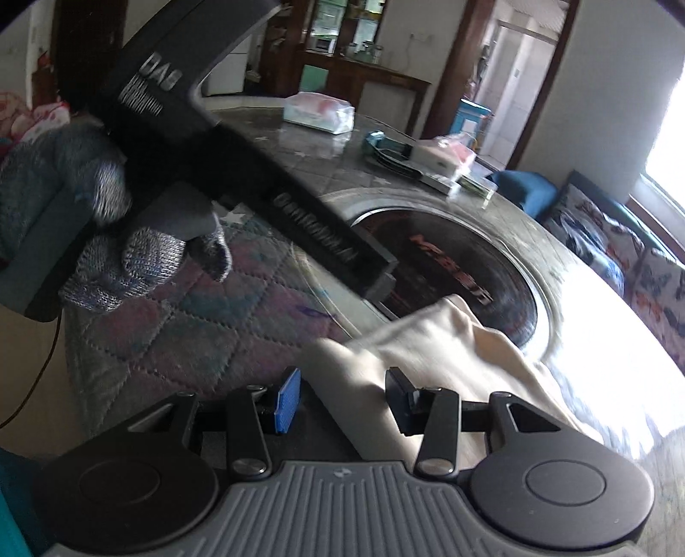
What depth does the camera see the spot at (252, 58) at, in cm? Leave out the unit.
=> 381.8
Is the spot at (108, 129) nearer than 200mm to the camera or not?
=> Yes
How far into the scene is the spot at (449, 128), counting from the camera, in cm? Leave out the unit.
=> 246.7
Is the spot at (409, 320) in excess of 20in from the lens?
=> No
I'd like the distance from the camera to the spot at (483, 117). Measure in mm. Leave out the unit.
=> 3061
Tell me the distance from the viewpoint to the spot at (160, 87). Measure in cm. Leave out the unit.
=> 8.1
